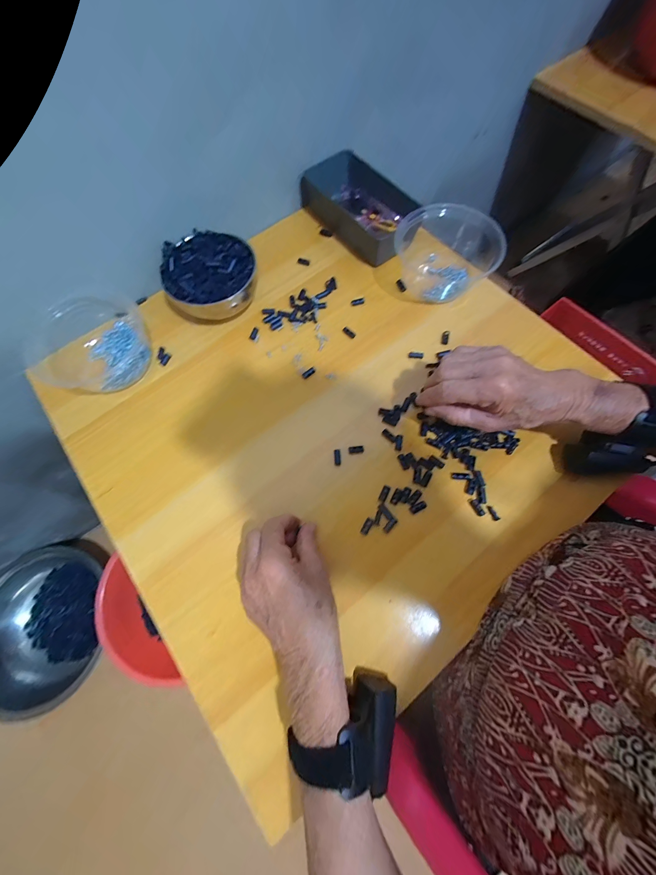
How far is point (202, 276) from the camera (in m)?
0.370
